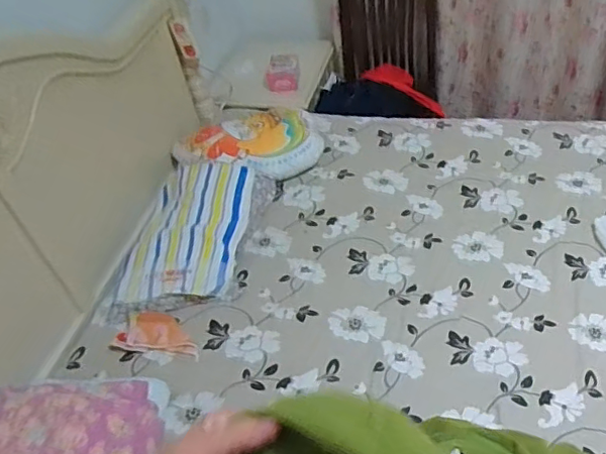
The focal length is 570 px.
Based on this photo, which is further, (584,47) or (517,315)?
(584,47)

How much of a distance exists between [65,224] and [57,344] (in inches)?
10.65

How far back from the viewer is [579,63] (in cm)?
207.6

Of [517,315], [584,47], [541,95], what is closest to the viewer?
[517,315]

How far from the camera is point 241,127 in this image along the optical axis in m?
1.780

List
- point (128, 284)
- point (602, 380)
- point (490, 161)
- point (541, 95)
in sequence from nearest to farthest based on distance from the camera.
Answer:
point (602, 380)
point (128, 284)
point (490, 161)
point (541, 95)

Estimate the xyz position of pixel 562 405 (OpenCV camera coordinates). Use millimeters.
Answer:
(559, 388, 1125)

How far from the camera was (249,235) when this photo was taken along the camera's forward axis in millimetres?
1637

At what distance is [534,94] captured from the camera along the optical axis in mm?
2234

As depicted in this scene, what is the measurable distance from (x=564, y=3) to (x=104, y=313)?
1871mm

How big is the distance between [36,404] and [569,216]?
1319mm

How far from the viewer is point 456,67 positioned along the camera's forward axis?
2282mm

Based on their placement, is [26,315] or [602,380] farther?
[26,315]

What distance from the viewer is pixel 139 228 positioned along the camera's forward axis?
5.388 feet

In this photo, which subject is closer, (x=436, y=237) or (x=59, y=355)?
(x=59, y=355)

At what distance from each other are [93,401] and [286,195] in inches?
32.70

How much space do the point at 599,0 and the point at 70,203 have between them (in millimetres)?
1806

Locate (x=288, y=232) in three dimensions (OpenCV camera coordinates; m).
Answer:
(-0.028, 0.018, 1.666)

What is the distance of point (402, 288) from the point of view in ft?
4.800

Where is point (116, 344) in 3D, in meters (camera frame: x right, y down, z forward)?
(-0.406, 0.272, 1.408)

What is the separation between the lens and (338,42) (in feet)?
7.561

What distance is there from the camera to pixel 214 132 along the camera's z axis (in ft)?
5.885

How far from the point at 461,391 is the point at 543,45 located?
1.545 metres
